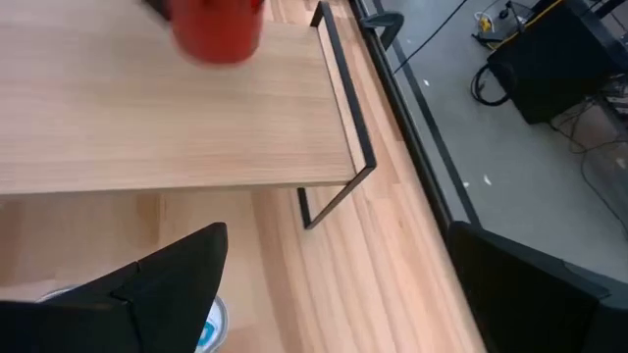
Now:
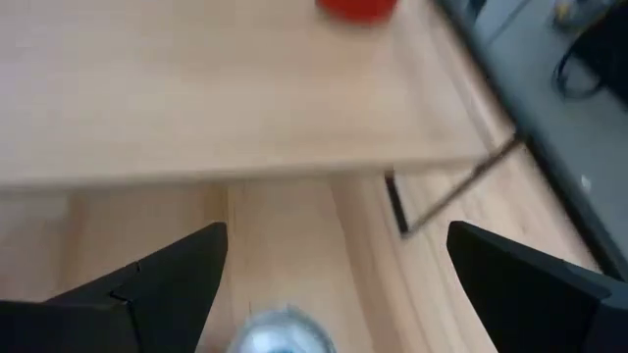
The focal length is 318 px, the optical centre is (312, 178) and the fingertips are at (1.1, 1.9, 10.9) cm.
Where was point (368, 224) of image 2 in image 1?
[278, 218]
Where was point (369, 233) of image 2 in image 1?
[278, 226]
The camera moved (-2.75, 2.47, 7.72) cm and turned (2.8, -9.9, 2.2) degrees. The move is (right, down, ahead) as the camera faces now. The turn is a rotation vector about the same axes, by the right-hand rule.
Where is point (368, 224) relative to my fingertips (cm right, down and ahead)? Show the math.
Same point in image 1: (278, 218)
Lens distortion: small
With the camera's turn undone = (278, 218) rotated by (-2.8, 9.9, -2.2) degrees = (335, 234)
Parallax in x = 335 - 368 = -33 px
Pixels from centre = 335 - 312 = 23 px
Depth = (focal length * move right - pixels from centre * move ahead) / parallax = (318 * (-2.75) - 23 * 7.72) / (-33) = (-874.5 - 177.56) / (-33) = -1052.06 / (-33) = 31.9 cm
Right of the camera = (x - centre x) * depth / focal length = (368 - 312) * 31.9 / 318 = 5.6 cm
Down from the camera = (y - centre y) * depth / focal length = (224 - 178) * 31.9 / 318 = 4.6 cm
Offset = (right, down, depth) - fingertips = (5.6, 4.6, 31.9) - (1.1, 1.9, 10.9) = (4.5, 2.7, 21.0) cm
Between the fingers? no
